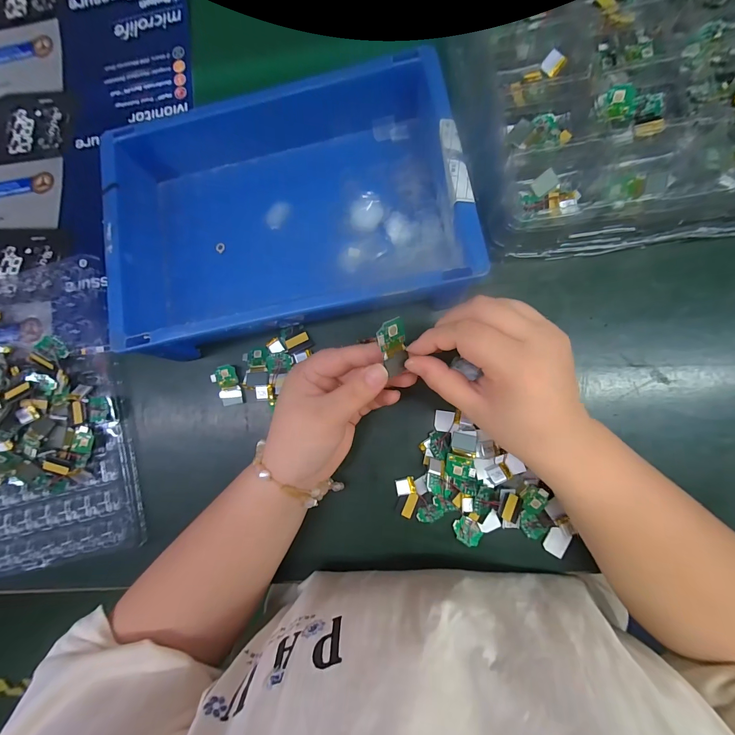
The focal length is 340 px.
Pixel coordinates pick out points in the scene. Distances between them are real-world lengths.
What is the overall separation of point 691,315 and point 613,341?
0.071m

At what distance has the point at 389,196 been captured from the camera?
12.44 inches

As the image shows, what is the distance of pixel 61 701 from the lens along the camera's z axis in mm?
205

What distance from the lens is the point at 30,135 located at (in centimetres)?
40.3

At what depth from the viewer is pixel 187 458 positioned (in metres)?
0.330

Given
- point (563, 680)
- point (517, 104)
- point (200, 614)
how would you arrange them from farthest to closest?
1. point (517, 104)
2. point (200, 614)
3. point (563, 680)

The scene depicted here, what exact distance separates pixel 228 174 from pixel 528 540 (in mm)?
453

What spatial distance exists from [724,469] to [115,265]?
0.543m

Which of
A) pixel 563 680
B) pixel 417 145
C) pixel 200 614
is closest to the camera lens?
pixel 563 680

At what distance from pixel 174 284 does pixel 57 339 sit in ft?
0.431

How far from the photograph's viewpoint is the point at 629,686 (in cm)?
17.2

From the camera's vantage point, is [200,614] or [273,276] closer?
[200,614]

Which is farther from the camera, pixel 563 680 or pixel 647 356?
pixel 647 356

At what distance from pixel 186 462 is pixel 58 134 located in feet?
1.383

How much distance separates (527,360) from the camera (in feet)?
0.629

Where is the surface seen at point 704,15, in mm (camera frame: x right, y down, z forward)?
(272, -283, 270)

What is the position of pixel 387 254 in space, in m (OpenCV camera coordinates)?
(0.018, -0.104, 0.308)

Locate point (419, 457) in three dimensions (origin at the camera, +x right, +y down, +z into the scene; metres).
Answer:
(0.047, 0.082, 0.304)

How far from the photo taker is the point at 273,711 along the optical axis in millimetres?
167

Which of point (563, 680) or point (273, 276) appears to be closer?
point (563, 680)

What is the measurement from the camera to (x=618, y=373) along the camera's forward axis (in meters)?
0.296

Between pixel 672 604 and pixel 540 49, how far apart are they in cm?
43.2

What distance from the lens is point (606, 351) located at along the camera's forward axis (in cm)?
30.1
